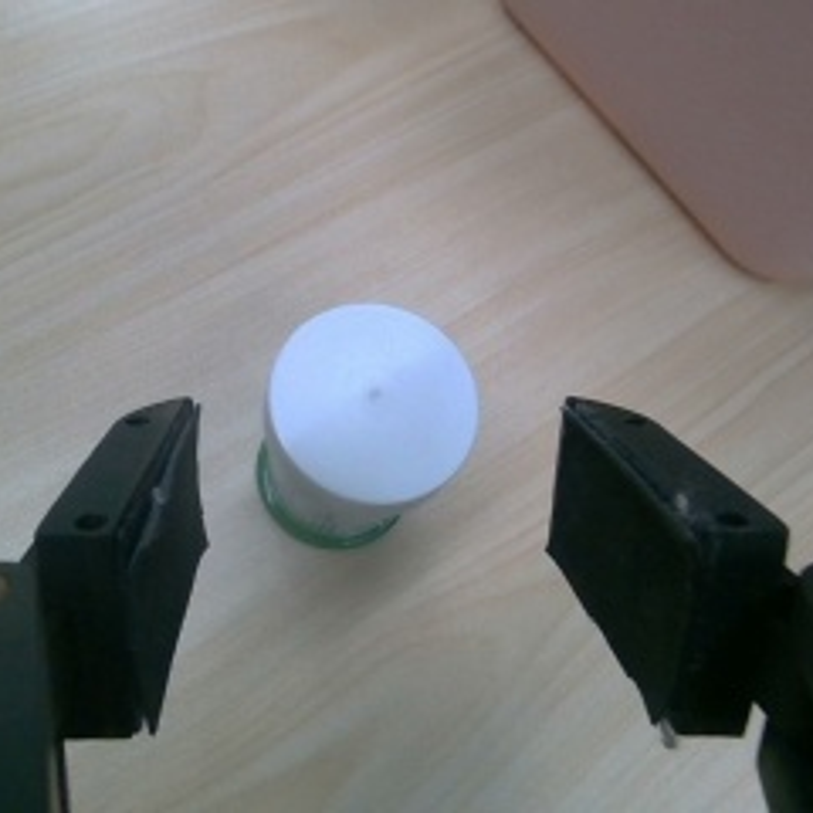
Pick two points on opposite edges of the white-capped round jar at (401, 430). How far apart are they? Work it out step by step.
True size ≈ 3.9 cm
Opposite edges: (265, 415), (477, 439)
Apparent size = √((477 - 265)² + (439 - 415)²) = 213 px
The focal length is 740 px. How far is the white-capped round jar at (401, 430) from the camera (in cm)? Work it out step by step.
Depth = focal length × true size / apparent size = 740 × 3.9 / 213 = 13.5 cm
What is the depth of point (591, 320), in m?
0.210
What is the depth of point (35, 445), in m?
0.180
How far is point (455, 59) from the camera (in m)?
0.235
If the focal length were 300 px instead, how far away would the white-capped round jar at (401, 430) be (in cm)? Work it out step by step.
Depth = focal length × true size / apparent size = 300 × 3.9 / 213 = 5.5 cm
